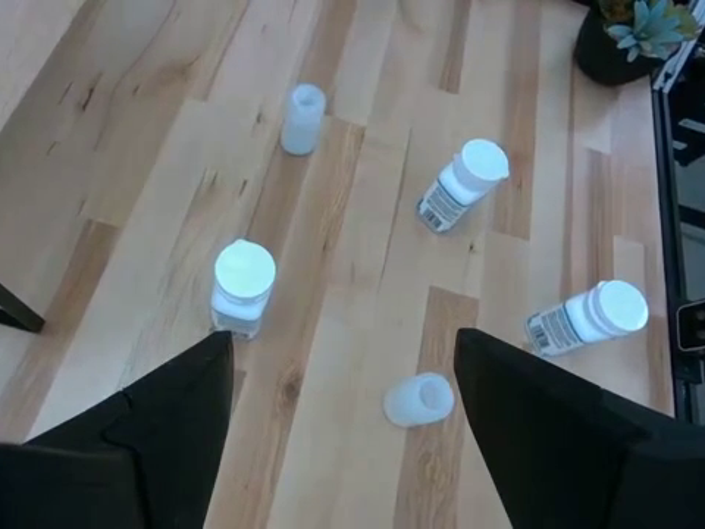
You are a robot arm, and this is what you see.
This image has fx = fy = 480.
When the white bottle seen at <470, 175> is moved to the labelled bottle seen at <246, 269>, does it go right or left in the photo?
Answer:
Left
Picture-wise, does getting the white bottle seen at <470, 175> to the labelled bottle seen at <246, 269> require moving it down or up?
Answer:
Down
